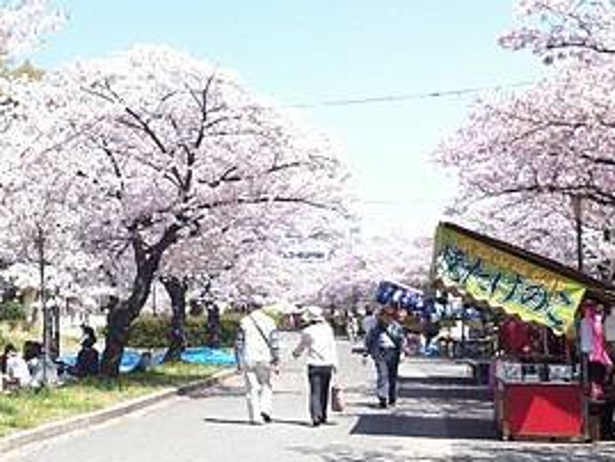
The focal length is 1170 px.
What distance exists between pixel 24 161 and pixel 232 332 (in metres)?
39.5

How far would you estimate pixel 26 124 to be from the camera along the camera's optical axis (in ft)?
92.3

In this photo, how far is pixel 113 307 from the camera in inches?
1196

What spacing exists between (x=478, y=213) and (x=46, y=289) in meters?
14.0

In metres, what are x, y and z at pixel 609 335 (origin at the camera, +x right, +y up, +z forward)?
(4.66, -1.61, 19.08)

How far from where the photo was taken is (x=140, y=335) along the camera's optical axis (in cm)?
5243

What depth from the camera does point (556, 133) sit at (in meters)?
19.7

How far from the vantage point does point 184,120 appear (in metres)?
27.2

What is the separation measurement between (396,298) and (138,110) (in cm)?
1158

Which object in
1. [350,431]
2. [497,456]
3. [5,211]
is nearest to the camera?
[497,456]

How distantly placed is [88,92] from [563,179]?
36.7 ft

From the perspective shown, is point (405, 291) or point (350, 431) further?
point (405, 291)

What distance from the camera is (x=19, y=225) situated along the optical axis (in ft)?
86.9

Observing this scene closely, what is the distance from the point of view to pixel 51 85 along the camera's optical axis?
28157 millimetres

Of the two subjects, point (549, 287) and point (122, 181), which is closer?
point (549, 287)

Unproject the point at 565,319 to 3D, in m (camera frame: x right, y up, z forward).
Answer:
(3.33, -1.13, 15.84)

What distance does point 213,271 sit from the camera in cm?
3295

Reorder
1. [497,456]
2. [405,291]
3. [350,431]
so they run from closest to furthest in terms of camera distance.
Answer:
[497,456]
[350,431]
[405,291]

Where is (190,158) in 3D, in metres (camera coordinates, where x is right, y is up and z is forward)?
(-2.73, 1.69, 27.22)

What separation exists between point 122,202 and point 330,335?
10.4m

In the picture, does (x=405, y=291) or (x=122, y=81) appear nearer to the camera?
(x=122, y=81)

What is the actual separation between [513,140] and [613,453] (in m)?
6.51

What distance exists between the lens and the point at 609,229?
2845cm
